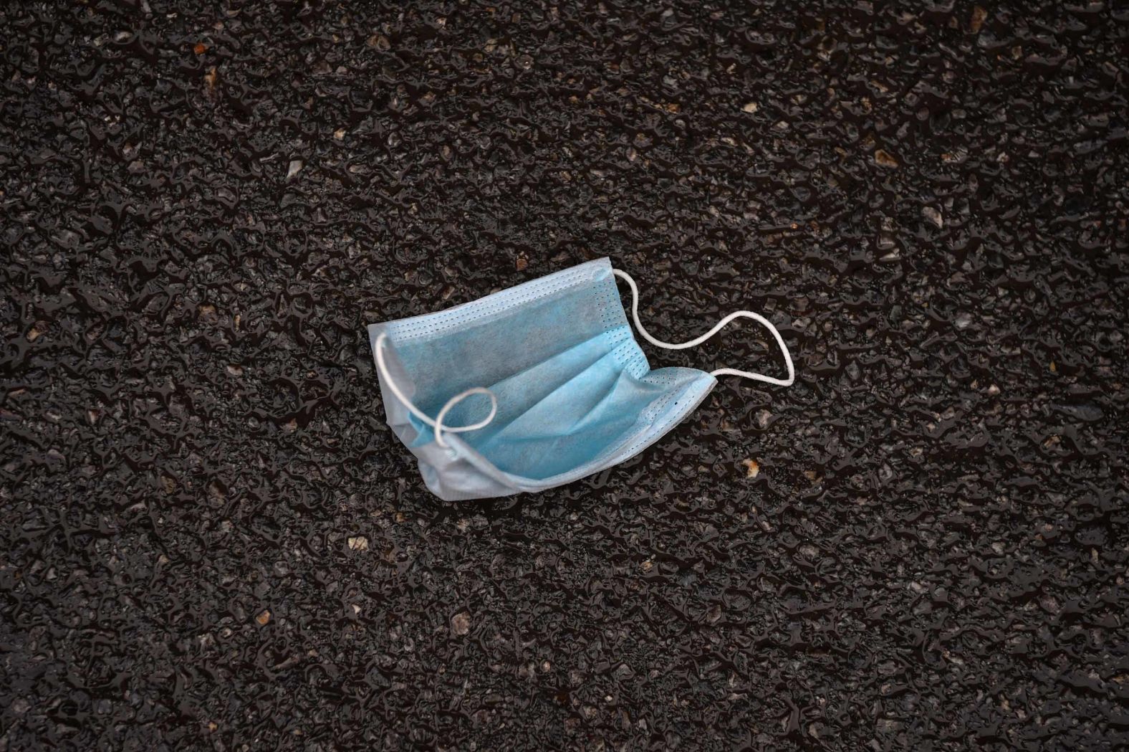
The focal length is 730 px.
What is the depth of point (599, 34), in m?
0.51
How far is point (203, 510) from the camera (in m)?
0.51
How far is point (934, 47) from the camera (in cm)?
51.0
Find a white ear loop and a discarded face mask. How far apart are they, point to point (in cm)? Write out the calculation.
White ear loop: pixel (711, 335), depth ≈ 51.2 cm
Discarded face mask: pixel (534, 384), depth ≈ 49.5 cm
Difference in the image plane ≈ 12.9 cm
Depth difference = 51.2 - 49.5 = 1.7 cm
Total distance = √(difference in the image plane² + depth difference²) = √(12.9² + 1.7²) = 13.0 cm
